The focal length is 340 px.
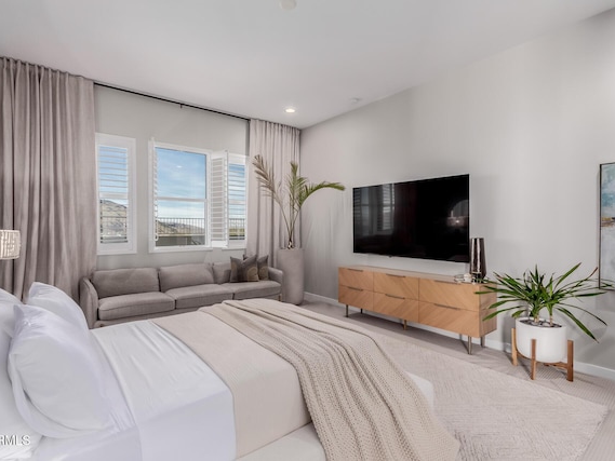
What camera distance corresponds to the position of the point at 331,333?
1984mm

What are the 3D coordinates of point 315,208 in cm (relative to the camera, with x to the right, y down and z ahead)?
(12, -35, 546)

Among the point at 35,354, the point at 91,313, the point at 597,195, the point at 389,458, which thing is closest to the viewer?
the point at 35,354

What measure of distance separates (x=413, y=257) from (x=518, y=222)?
1114 mm

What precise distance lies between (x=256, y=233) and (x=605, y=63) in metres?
4.20

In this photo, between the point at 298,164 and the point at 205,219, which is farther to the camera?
the point at 298,164

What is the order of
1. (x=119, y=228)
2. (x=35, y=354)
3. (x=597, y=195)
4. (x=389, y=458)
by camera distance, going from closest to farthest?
(x=35, y=354), (x=389, y=458), (x=597, y=195), (x=119, y=228)

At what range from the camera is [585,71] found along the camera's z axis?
2838mm

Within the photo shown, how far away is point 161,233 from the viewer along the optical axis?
4461 mm

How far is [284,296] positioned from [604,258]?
140 inches

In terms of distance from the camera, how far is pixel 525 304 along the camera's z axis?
3.19 metres

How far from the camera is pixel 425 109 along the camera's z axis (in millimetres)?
3980

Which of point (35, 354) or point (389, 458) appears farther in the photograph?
point (389, 458)

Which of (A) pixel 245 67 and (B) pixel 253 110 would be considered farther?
(B) pixel 253 110

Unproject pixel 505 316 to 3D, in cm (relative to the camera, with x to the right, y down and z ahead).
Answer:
(192, 84, 334)

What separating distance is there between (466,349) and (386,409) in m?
2.16

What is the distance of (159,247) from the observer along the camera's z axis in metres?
4.40

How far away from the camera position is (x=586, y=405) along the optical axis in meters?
2.30

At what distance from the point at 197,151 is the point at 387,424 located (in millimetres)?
4236

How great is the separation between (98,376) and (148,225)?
3.38m

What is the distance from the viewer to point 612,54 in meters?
2.70

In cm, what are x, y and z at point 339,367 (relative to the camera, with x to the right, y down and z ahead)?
(16, 67, 167)

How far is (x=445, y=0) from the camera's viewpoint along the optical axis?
248 cm
